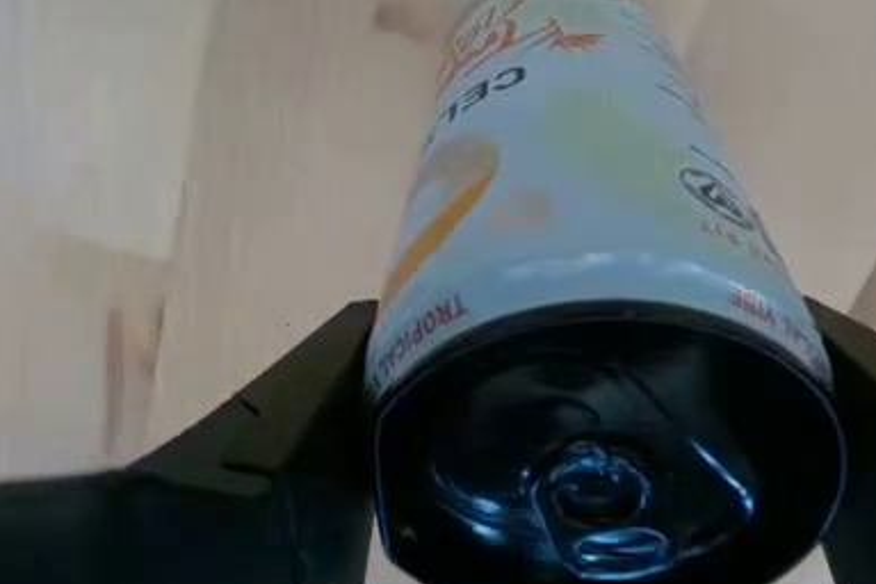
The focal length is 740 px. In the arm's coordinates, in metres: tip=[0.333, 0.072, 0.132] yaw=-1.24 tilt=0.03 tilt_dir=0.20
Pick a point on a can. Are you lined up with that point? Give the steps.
Can: pixel (607, 439)
Spot straight below the gripper: (577, 354)
Error right in the image ≈ 0.001 m
Error up in the image ≈ 0.005 m (measured parallel to the ground, though from here the point appears below the landing spot)
Image right, in the arm's axes = (cos(yaw), sin(yaw)) = (cos(-1.24), sin(-1.24)) = (0.325, -0.946)
Image up, in the arm's axes = (-sin(yaw), cos(yaw)) = (0.946, 0.325)
Move = error right * image right + error up * image up = 0.001 * (0.325, -0.946) + 0.005 * (0.946, 0.325) = (0.005, 0.001) m
New position = tip + move = (0.333, 0.072) + (0.005, 0.001) = (0.338, 0.073) m
Distance to move = sqrt(0.005^2 + 0.001^2) = 0.005 m
Lined up (within 0.02 m)? 0.005 < 0.02, so yes
